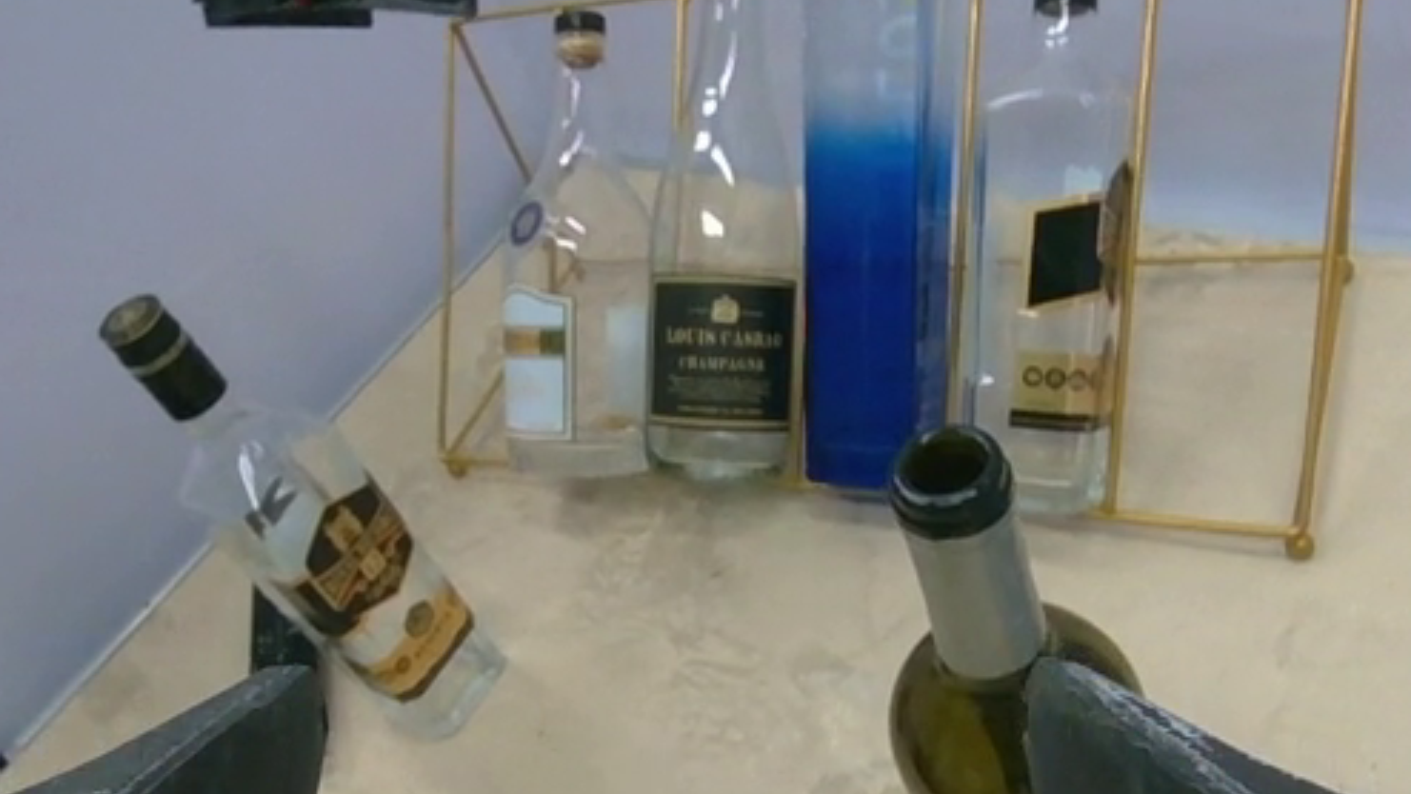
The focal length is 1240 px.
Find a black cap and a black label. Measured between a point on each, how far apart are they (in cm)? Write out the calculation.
Black cap: at (144, 335), depth ≈ 50.4 cm
Black label: at (726, 321), depth ≈ 64.4 cm
Gap in the image plane ≈ 24.5 cm
Depth gap = 64.4 - 50.4 = 14.0 cm
Distance = √(gap in the image plane² + depth gap²) = √(24.5² + 14.0²) = 28.2 cm
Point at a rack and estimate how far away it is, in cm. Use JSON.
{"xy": [1298, 532], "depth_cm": 56.5}
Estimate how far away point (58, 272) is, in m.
0.80
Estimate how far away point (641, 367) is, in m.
0.69
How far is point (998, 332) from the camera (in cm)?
58.7
